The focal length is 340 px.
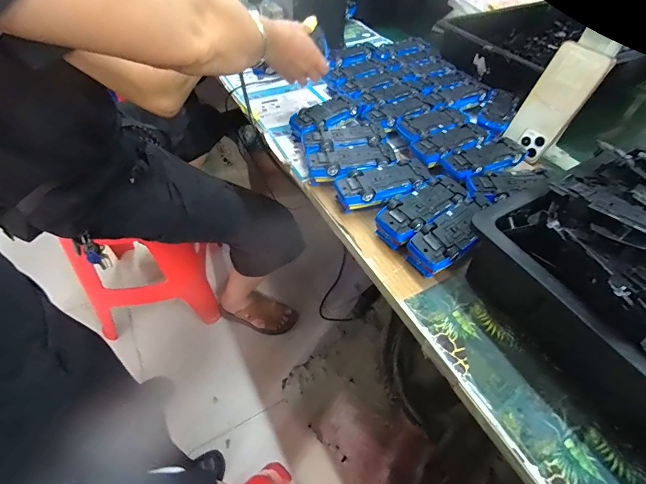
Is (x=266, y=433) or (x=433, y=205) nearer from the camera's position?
(x=433, y=205)

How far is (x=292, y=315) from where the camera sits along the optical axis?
1123 millimetres

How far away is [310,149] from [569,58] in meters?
0.404

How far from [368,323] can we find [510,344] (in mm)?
499

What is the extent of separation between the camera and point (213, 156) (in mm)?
1656

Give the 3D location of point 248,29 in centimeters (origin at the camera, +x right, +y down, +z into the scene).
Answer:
(-8.3, -23.8, 37.8)

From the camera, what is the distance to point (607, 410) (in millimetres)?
320

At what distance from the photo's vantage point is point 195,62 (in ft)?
1.028

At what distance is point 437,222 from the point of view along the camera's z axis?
409 millimetres

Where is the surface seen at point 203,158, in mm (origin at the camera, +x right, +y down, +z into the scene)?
(-399, -279, 1126)

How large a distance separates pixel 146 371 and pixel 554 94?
46.80 inches

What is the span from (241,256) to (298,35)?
520 millimetres

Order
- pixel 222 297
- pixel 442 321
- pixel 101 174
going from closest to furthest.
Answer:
pixel 442 321 < pixel 101 174 < pixel 222 297

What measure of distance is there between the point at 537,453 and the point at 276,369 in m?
0.857

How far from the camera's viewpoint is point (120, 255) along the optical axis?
1.284m

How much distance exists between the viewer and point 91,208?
0.659m

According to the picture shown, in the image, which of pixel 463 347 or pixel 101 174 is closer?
pixel 463 347

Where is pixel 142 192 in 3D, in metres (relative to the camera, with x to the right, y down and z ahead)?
(-0.365, -0.101, 0.685)

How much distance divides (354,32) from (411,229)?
738mm

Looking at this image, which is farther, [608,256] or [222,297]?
[222,297]

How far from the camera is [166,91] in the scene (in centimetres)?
56.1

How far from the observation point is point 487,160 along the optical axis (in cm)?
50.1

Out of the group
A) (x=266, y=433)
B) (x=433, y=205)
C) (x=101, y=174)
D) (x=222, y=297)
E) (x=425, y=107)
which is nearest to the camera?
(x=433, y=205)
